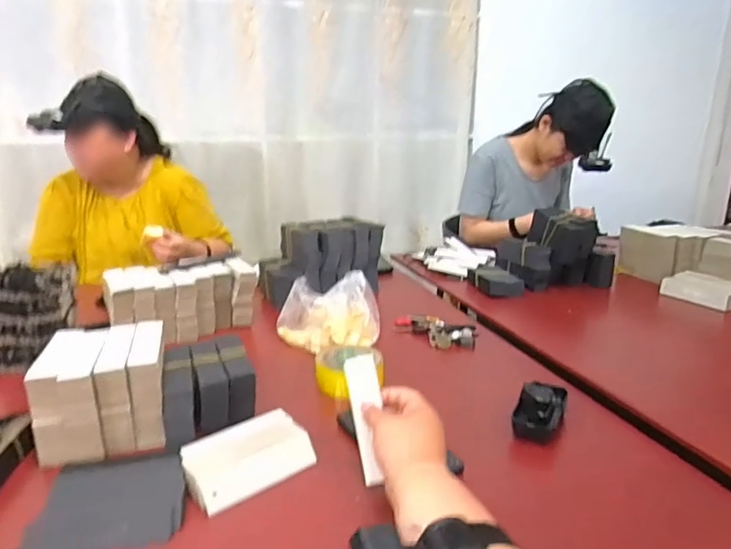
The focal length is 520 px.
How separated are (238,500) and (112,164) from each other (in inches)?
44.09

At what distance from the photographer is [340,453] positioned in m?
0.598

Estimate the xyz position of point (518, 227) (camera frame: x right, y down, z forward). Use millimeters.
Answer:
(468, -143, 1579)

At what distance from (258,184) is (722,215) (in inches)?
82.74

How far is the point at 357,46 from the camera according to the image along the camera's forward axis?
1.865 metres

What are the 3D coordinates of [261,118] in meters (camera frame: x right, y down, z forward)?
(-0.375, -0.561, 1.857)

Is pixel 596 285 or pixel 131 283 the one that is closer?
pixel 131 283

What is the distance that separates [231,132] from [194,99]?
0.525 feet

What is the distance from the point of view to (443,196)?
82.98 inches

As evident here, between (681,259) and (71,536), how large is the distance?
1193 mm

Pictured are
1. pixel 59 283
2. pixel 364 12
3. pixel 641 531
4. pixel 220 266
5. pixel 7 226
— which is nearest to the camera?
pixel 641 531

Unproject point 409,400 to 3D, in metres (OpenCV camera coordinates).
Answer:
(0.044, 0.126, 0.517)

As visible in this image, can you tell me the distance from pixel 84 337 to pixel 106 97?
93.1 cm

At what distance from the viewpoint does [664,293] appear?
1.043 meters

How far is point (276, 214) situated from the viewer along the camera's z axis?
1980 mm

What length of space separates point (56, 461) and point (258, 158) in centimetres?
147.5

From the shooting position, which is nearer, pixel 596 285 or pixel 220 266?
pixel 220 266

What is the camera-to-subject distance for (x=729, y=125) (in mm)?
2341

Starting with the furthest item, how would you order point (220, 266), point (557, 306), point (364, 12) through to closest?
1. point (364, 12)
2. point (557, 306)
3. point (220, 266)

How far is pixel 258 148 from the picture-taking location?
1887 mm

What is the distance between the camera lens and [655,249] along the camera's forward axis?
1.087 m

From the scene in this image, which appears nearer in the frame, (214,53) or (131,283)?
(131,283)

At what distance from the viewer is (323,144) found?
6.357ft
